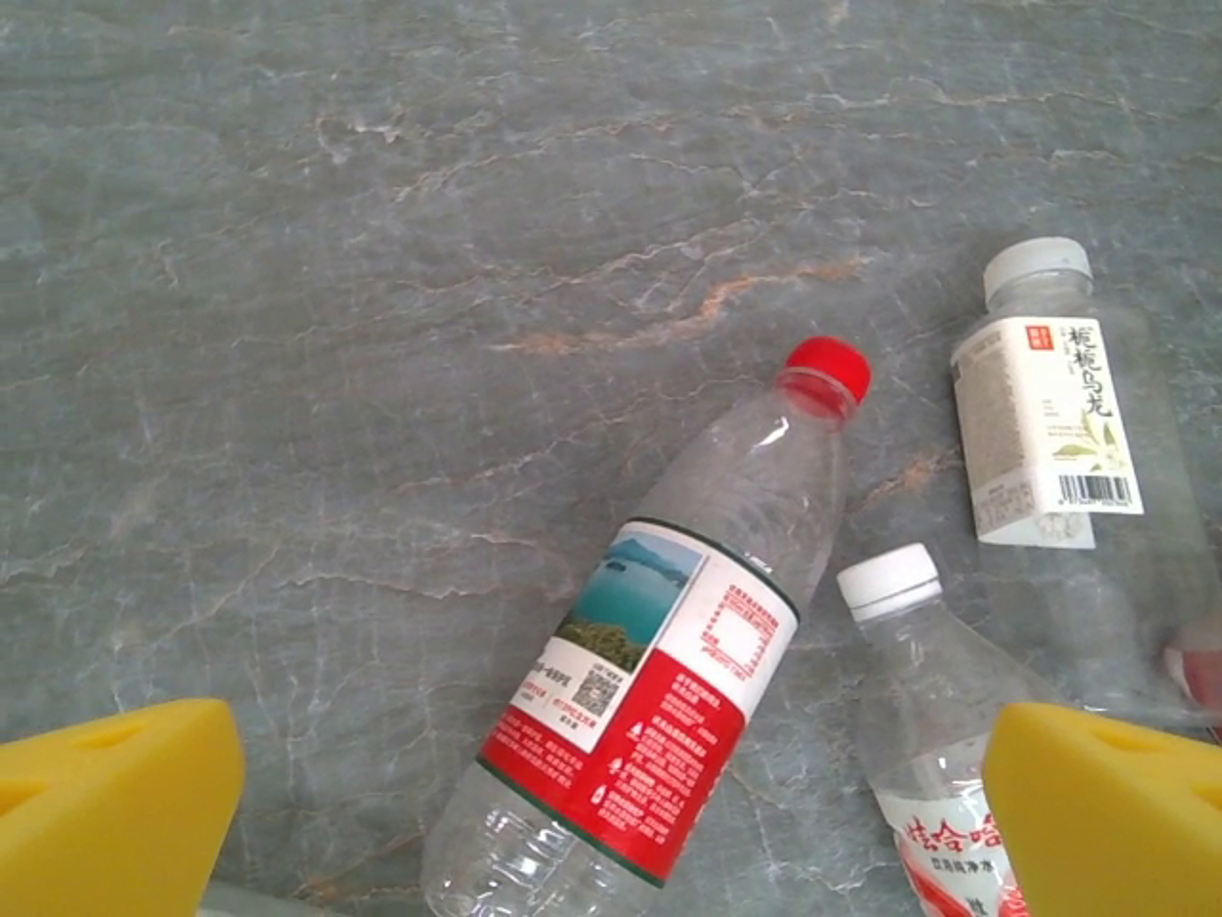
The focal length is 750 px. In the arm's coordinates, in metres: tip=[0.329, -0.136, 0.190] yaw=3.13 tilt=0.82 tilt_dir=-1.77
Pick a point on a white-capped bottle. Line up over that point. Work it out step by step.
White-capped bottle: pixel (1100, 574)
Spot straight below the gripper: (531, 738)
Offset right in the image ≈ 0.239 m
Offset up in the image ≈ 0.063 m
Image right, in the arm's axes = (cos(yaw), sin(yaw)) = (cos(3.13), sin(3.13)) = (-1.000, 0.012)
Image up, in the arm's axes = (-sin(yaw), cos(yaw)) = (-0.012, -1.000)
Move = offset right × image right + offset up × image up = 0.239 × (-1.000, 0.012) + 0.063 × (-0.012, -1.000) = (-0.240, -0.060) m
New position = tip + move = (0.329, -0.136) + (-0.240, -0.060) = (0.089, -0.196) m
Distance to move = √((-0.240)² + (-0.060)²) = 0.247 m
Lined up to begin with (within 0.02 m)? 0.247 ≥ 0.02, so no
